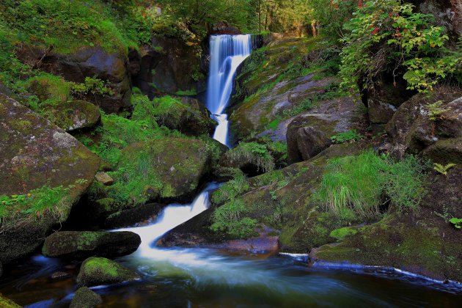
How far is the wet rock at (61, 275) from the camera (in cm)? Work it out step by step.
Edge pixels: (50, 275), (69, 273)
Physical size ~ 28.3 cm
Apparent size = sqrt((69 - 50)**2 + (275 - 273)**2) = 19 px
Focal length ~ 310 px
Distance from the camera = focal length * physical size / apparent size = 310 * 28.3 / 19 = 461.7 cm
